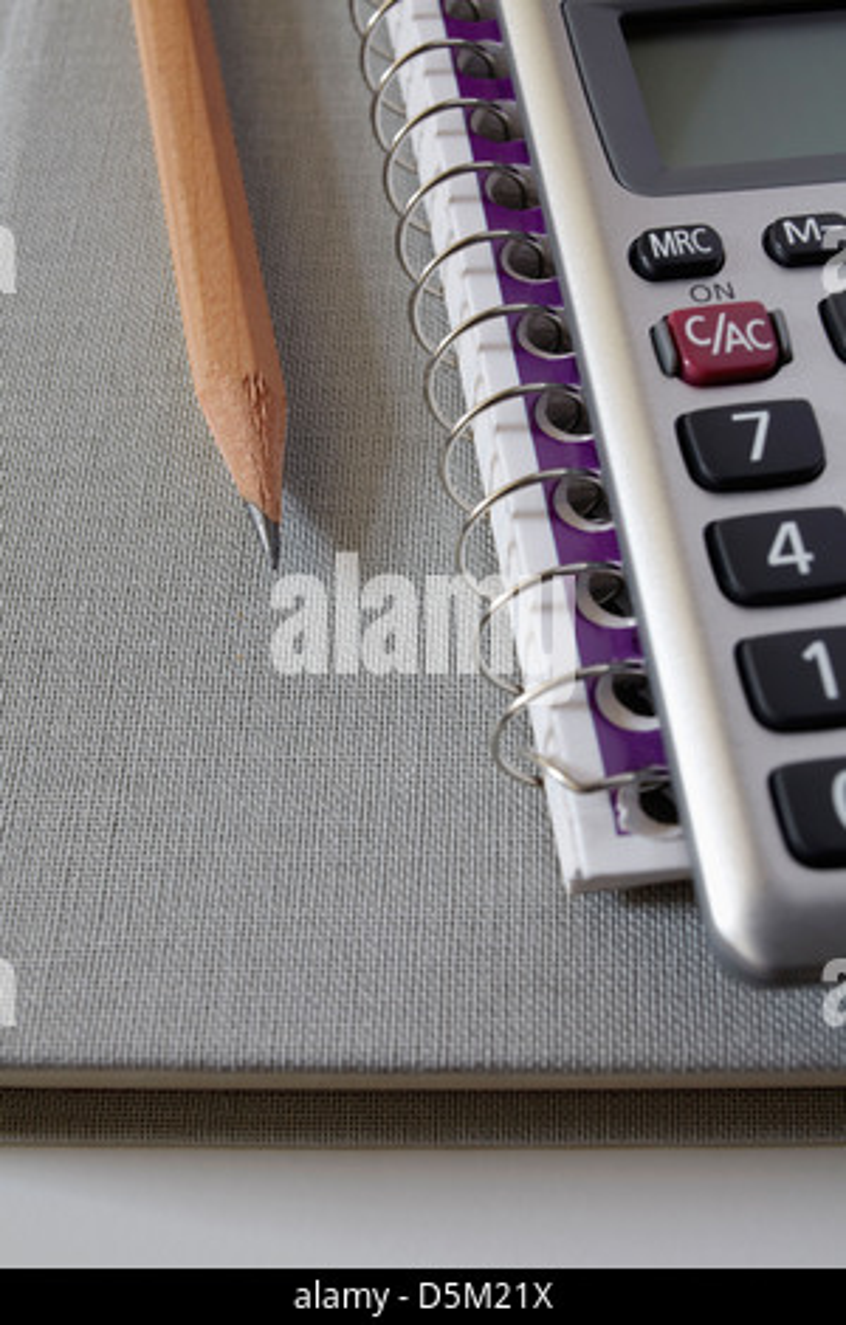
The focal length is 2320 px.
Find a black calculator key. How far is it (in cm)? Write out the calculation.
Pixel: (754, 446)
Opposite edges: (683, 449), (822, 444)
Apparent size = sqrt((822 - 683)^2 + (449 - 444)^2) = 139 px
Actual size ≈ 1.3 cm
Depth = focal length * actual size / apparent size = 2320 * 1.3 / 139 = 21.7 cm
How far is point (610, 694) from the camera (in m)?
0.220
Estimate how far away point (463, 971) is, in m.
0.217
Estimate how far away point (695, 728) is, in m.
0.206
